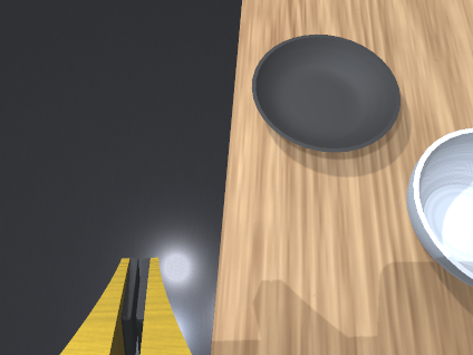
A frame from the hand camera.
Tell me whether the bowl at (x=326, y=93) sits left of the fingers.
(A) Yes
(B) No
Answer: B
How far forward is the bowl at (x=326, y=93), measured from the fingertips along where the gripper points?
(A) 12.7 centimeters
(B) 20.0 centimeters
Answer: B
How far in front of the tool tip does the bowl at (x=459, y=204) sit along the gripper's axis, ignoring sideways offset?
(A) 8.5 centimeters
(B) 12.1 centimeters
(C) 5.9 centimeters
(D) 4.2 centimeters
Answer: B
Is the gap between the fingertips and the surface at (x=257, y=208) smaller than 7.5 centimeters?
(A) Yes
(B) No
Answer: B
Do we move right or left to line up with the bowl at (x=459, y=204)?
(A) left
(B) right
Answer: B
